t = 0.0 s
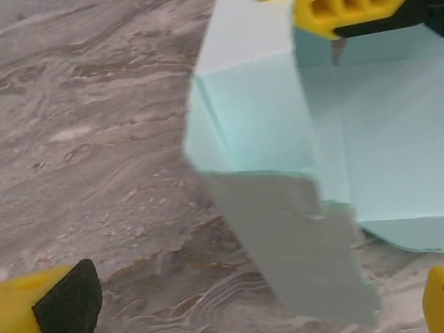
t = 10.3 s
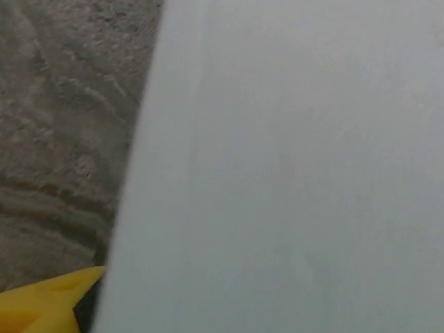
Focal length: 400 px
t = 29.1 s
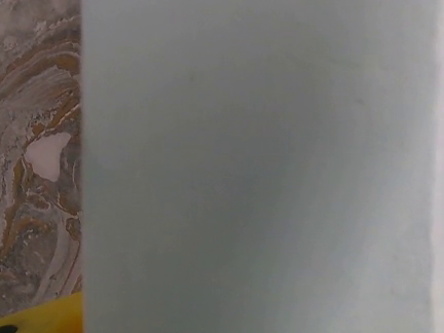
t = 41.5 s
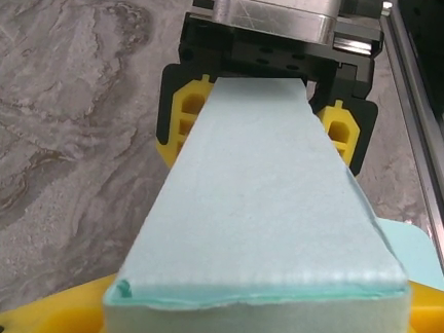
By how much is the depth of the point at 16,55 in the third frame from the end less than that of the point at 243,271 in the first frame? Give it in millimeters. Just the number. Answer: 101
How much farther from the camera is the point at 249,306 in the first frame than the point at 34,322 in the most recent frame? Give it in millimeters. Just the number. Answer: 127
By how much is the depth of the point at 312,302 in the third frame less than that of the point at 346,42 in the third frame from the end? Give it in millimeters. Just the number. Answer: 30
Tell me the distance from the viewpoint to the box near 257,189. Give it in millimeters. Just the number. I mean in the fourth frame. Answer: 75
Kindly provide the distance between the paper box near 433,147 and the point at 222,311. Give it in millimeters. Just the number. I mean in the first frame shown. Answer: 149
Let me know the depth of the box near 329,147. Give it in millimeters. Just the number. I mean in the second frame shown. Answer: 63
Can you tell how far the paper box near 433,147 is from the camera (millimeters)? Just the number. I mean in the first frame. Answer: 226
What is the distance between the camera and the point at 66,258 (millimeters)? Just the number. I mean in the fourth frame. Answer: 348
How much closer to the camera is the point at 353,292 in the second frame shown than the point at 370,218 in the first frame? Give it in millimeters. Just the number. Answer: 150
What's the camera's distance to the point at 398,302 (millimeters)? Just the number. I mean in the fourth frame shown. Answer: 51
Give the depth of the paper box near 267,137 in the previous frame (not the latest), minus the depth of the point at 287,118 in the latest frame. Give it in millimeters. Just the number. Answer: -70
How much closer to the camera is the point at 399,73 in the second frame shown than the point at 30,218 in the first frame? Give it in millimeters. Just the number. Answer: 199
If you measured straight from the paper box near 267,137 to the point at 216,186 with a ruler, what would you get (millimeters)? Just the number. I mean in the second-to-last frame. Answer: 7
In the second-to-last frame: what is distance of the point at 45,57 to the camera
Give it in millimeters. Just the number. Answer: 181
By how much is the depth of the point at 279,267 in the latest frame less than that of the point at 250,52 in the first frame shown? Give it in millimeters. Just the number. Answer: 87
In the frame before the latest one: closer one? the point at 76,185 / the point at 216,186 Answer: point at 216,186
